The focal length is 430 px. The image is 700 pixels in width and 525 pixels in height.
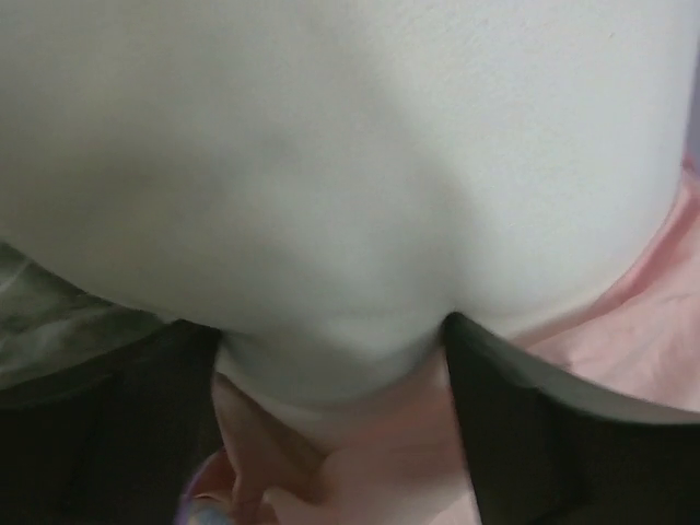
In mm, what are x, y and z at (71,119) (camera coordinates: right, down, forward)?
(-54, -28, 82)

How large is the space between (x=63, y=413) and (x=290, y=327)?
56 millimetres

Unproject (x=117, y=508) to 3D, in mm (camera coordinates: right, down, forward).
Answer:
(-47, 49, 86)

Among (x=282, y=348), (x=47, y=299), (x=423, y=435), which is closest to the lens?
(x=282, y=348)

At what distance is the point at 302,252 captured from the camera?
0.336 feet

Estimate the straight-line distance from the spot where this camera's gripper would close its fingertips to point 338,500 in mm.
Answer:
66

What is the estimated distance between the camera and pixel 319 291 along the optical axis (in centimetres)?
10.9

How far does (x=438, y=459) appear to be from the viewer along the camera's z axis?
15.0 centimetres

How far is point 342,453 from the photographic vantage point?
155 millimetres

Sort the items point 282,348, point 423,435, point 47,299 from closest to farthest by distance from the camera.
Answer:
1. point 282,348
2. point 423,435
3. point 47,299

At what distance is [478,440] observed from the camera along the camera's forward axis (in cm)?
11.0

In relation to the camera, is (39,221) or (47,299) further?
(47,299)

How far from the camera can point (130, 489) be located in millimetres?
90

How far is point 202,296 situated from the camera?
0.350 ft

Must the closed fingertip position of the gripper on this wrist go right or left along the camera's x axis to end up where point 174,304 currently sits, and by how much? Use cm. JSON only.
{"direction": "left", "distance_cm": 3.9}

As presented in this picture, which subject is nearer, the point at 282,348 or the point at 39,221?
the point at 39,221

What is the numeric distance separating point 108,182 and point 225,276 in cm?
3.2

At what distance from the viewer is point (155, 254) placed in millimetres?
99

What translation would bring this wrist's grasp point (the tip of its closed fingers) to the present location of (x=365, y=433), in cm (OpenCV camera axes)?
(1.2, 4.2, 0.1)

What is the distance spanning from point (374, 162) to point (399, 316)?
1.80 inches

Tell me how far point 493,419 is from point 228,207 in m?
0.077

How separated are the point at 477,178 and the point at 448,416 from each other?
0.084 metres

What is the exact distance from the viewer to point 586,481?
6.1cm

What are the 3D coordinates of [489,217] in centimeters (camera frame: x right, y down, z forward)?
(3.7, -1.3, 11.3)

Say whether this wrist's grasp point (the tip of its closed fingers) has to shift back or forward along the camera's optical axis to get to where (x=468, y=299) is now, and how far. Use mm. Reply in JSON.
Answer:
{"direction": "back", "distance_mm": 22}

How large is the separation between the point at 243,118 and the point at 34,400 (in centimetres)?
6.2
